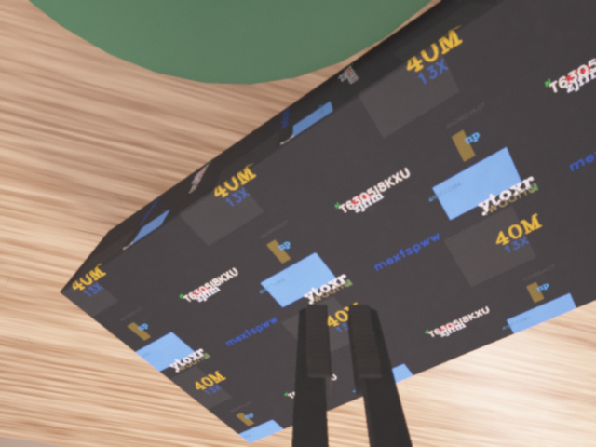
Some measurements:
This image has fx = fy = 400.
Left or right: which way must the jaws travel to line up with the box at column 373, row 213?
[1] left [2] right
2
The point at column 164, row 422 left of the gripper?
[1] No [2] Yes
2
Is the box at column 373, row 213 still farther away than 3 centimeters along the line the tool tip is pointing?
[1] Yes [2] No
1
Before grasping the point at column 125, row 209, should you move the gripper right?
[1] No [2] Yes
1
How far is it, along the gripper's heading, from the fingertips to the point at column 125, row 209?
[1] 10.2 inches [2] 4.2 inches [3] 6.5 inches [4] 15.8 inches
2
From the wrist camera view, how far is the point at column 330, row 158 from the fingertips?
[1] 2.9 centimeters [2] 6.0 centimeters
2
